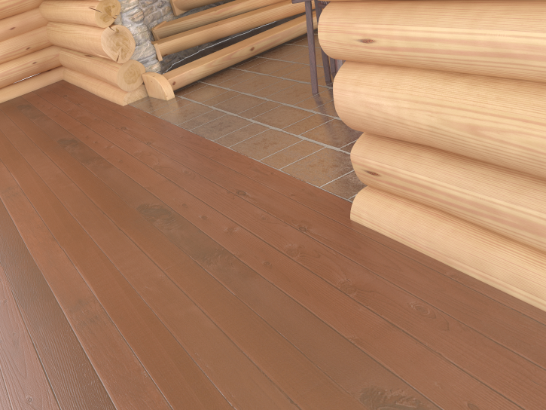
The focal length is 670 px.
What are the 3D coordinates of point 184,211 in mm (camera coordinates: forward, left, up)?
(4487, 601, -43)

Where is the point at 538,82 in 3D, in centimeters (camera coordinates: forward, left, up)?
(250, -97, 45)

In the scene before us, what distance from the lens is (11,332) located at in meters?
3.63

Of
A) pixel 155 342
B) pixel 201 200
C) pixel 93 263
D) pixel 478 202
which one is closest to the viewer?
pixel 478 202

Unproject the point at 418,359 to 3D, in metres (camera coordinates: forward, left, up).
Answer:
(2.66, -0.57, -0.60)

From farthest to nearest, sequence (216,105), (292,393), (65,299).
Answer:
(216,105), (65,299), (292,393)

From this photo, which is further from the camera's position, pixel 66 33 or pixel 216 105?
pixel 66 33

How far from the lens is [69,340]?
341 cm

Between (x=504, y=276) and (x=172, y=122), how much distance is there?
4.21m

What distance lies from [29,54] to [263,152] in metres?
6.22

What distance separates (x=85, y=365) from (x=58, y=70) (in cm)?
783

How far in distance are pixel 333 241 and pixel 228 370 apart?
104cm

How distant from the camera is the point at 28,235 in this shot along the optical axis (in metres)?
4.82

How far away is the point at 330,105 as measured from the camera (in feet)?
18.5

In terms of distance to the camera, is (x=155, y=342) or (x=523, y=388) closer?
(x=523, y=388)

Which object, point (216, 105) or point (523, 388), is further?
point (216, 105)

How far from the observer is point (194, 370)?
2939mm

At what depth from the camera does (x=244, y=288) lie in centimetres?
344

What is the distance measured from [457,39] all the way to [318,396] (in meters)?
1.48

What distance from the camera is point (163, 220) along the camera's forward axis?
444 centimetres

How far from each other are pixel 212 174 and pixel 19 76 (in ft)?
20.0

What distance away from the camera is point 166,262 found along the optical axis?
3.90m

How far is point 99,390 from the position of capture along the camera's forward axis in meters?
2.98
